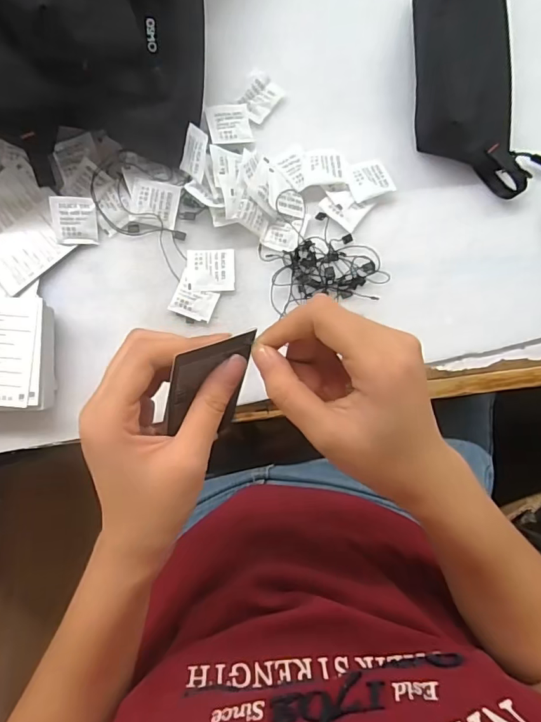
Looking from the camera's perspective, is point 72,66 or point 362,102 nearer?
point 72,66

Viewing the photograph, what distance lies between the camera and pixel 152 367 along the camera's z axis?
0.229m

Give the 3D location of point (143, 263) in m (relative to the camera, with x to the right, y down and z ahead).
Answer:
(-0.118, -0.090, 0.437)

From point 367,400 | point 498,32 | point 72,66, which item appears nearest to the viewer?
point 367,400

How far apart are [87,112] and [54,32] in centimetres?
7.1

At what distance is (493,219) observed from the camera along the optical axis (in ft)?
1.462

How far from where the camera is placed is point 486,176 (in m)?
0.437

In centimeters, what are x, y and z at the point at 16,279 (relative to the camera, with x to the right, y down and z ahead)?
(-23.1, -7.4, 42.4)

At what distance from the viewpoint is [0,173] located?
0.437 meters

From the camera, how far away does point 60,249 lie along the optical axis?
43.0 cm

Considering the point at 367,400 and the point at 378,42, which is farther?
the point at 378,42

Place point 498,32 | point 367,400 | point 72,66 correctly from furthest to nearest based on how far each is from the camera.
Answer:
point 498,32, point 72,66, point 367,400

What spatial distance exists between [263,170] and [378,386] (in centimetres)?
28.1

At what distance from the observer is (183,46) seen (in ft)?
1.328

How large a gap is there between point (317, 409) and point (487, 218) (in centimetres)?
32.0

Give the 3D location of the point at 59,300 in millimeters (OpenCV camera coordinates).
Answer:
(-194, -55, 431)

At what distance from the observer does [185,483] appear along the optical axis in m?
0.236

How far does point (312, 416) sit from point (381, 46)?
1.322 feet

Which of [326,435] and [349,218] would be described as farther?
[349,218]

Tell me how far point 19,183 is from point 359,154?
319 mm

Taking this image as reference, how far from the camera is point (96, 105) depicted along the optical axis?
0.401m

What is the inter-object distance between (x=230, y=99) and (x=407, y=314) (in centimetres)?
26.1

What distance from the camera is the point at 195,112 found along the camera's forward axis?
42.1 cm
